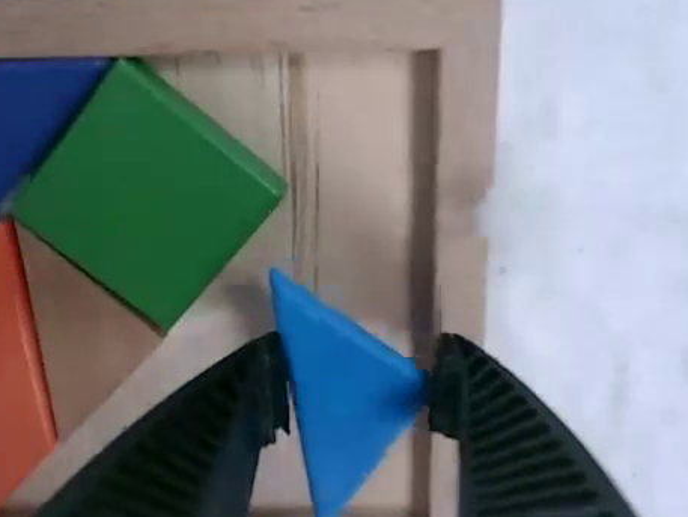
[INFO] distance from the small blue triangle near (342,397) to point (213,211): 40 millimetres
[INFO] distance from the green square near (146,193) to point (80,364): 39 millimetres
[INFO] distance from point (109,493) to point (220,8): 78 millimetres
[INFO] distance from point (666,354) to point (387,379): 61 millimetres
[INFO] the green square near (146,193) depth from viewpoint: 119 millimetres
[INFO] additional distance point (666,354) beyond point (387,379): 20 millimetres
[INFO] point (213,211) camera range: 120 millimetres
[INFO] the small blue triangle near (342,397) camera distance: 120 millimetres
